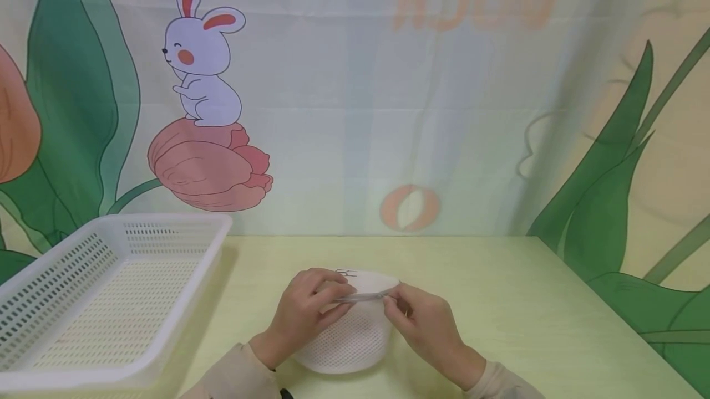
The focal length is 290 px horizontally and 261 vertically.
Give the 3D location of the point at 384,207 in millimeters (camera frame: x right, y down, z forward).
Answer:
(69, 20, 667)

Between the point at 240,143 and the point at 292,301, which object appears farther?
the point at 240,143

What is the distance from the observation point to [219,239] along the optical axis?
20.20 inches

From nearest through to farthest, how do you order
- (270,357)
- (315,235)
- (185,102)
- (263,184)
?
1. (270,357)
2. (185,102)
3. (263,184)
4. (315,235)

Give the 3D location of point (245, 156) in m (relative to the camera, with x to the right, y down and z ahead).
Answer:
(-0.218, -0.098, 0.573)

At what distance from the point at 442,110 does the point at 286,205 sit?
0.39m

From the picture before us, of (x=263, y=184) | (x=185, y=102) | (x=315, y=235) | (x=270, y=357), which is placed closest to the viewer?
(x=270, y=357)

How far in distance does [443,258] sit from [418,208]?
0.454 feet

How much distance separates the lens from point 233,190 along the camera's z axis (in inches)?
24.37

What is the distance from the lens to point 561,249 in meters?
0.65

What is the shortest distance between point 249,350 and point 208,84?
18.28 inches

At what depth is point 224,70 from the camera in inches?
18.96

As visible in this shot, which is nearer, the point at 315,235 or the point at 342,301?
the point at 342,301

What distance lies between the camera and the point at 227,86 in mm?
498

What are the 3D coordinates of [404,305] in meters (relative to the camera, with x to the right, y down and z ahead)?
(0.063, 0.149, 0.363)

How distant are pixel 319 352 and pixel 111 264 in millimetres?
474

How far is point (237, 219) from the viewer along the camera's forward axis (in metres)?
0.67

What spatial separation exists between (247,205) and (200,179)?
0.361 ft

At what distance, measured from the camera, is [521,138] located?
23.07 inches

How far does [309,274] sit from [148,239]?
43.1 cm

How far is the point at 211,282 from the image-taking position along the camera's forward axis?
551mm

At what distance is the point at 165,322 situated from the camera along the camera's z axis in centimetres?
36.1

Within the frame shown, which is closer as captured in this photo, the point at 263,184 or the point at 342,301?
the point at 342,301
